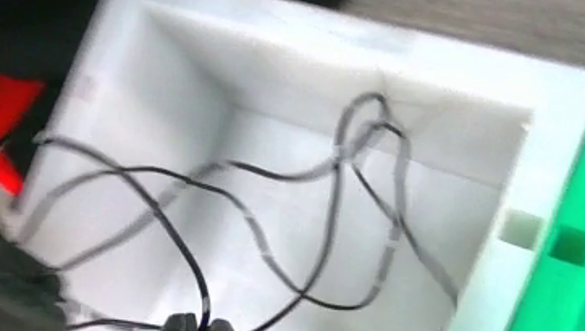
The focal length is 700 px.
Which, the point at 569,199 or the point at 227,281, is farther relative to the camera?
the point at 227,281

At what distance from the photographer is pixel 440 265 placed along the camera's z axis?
0.221 m

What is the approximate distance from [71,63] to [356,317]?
0.130 metres

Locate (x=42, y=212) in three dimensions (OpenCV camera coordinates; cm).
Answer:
(-6.4, 1.2, 17.4)

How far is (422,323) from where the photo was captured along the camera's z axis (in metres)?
0.218

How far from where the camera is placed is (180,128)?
0.216m

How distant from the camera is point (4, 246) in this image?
0.480 feet

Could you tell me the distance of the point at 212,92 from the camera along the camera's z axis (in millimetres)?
227

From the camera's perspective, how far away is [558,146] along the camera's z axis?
0.487ft

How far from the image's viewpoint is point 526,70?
15.4cm

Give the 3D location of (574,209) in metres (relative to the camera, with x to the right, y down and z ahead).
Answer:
(0.055, 0.009, 0.144)

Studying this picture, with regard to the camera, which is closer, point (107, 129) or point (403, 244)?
point (107, 129)

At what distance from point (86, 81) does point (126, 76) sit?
11mm

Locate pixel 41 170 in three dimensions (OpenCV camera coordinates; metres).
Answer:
(-0.065, 0.001, 0.176)

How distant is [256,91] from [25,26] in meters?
0.092

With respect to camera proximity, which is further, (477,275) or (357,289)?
(357,289)

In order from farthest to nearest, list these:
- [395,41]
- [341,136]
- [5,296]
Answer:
[341,136] → [395,41] → [5,296]

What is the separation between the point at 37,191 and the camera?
0.174 m

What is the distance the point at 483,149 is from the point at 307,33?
5.5 centimetres

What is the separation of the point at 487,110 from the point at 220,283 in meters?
0.113

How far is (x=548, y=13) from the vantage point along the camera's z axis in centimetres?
23.6

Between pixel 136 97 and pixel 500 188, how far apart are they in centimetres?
11.1

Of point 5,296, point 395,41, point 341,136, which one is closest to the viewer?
point 5,296
